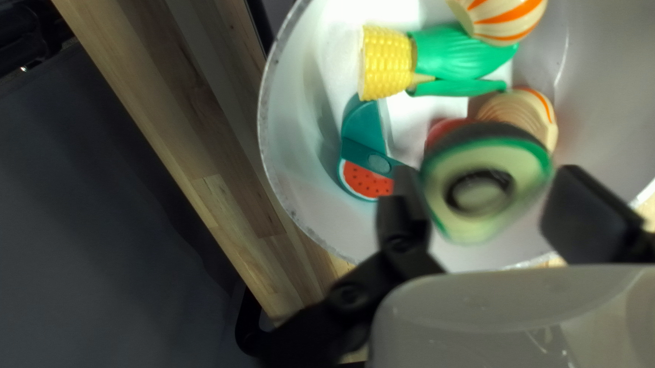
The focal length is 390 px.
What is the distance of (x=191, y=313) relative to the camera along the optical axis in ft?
1.63

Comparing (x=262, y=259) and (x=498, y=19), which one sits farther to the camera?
(x=262, y=259)

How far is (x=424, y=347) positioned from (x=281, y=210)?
0.35 m

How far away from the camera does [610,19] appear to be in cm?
18.6

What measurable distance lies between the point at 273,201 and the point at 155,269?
0.17m

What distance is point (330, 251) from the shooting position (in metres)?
0.21

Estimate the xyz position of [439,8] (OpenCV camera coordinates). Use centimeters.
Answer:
(5.4, -8.6, 18.9)

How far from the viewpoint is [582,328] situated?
0.214ft

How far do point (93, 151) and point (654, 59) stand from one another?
0.45 m

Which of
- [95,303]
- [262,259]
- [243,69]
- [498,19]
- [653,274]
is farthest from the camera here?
[262,259]

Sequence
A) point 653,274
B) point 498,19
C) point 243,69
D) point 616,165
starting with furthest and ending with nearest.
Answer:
point 243,69 > point 616,165 > point 498,19 > point 653,274

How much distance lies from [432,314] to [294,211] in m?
0.13

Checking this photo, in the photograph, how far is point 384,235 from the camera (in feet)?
0.38

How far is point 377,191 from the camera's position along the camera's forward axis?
244 mm

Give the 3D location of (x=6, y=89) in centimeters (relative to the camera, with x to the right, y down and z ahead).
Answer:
(-26.6, -7.8, 32.0)

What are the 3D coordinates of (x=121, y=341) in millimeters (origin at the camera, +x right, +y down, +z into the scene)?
(-207, 159, 382)

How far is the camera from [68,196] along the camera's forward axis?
36.0 cm

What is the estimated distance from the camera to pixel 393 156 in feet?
0.78

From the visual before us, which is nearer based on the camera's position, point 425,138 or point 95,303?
point 425,138

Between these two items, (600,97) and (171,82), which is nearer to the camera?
(600,97)

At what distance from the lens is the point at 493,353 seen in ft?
0.20

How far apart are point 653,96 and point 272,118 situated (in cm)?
17.4

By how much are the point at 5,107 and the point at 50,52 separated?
0.07m
